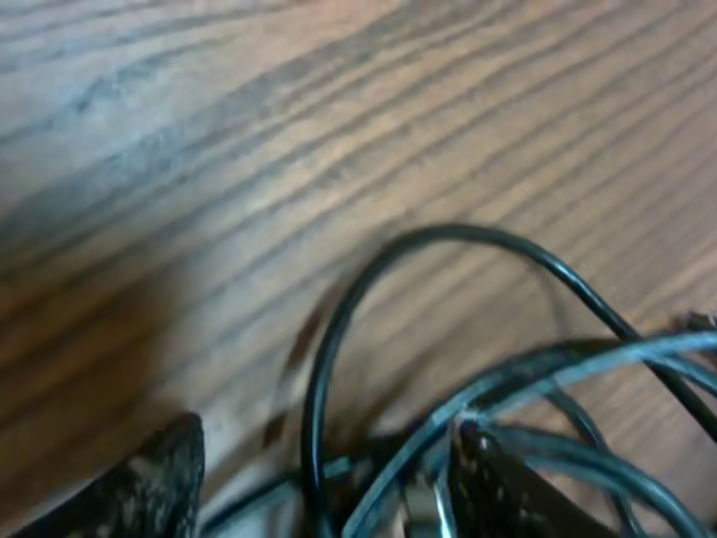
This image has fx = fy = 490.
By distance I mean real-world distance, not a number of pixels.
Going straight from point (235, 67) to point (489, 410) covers 11.5cm.
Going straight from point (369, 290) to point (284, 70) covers 5.8cm.
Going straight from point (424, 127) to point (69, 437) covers 11.3cm.
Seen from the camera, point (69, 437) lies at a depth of 9.4cm.
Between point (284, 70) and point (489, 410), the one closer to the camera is point (284, 70).
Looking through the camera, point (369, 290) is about 12.8cm away.
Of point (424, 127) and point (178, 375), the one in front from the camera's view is point (178, 375).
